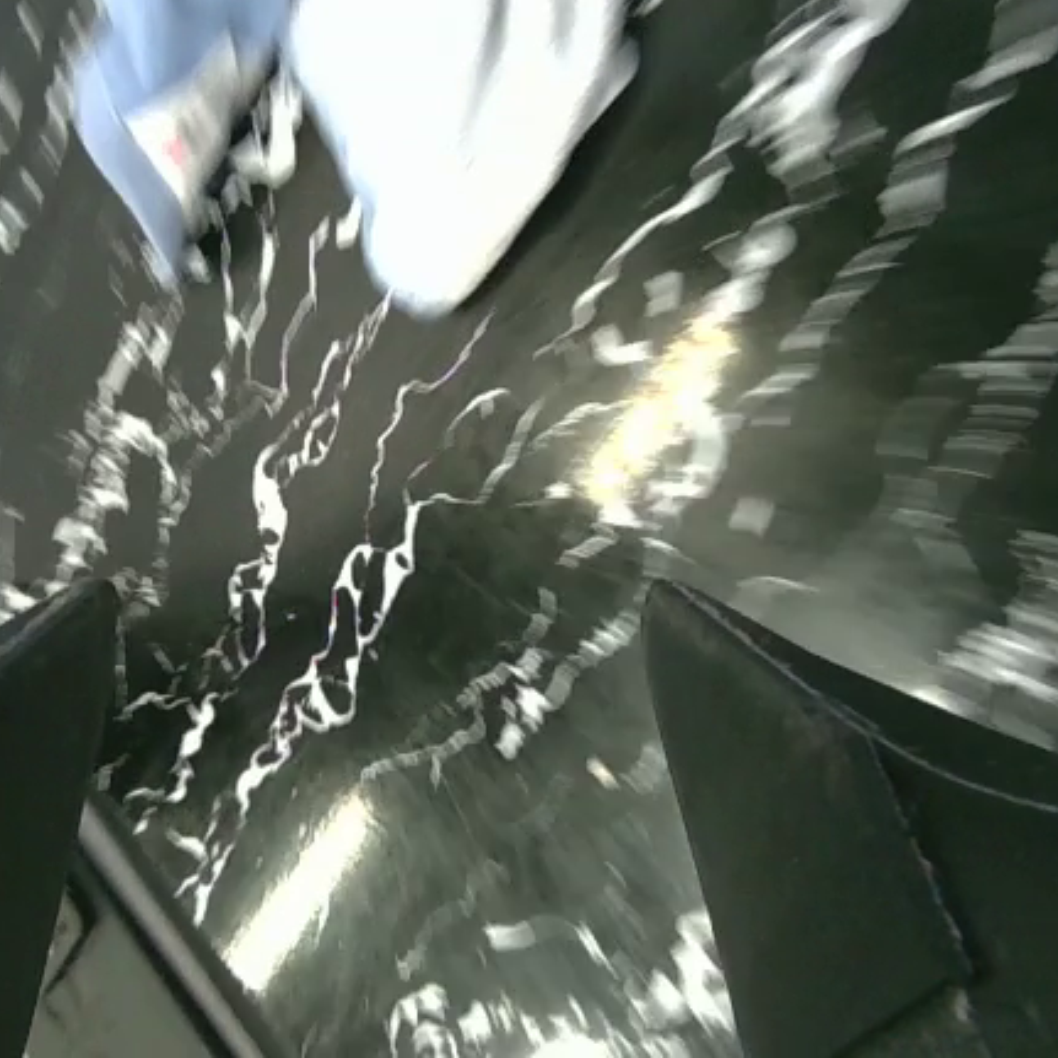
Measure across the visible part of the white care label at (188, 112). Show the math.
True span ≈ 5.3 cm
Opposite edges: (159, 171), (226, 37)
Span in pixels = √((226 − 159)² + (171 − 37)²) = 150 px
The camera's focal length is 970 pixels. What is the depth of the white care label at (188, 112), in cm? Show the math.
Distance from the camera = focal length × true span ÷ span in pixels = 970 × 5.3 ÷ 150 = 34.3 cm
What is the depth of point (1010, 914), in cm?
6.1
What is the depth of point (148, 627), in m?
0.42
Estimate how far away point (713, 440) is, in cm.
27.5
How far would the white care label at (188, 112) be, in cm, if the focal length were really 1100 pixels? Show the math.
Distance from the camera = focal length × true span ÷ span in pixels = 1100 × 5.3 ÷ 150 = 38.9 cm
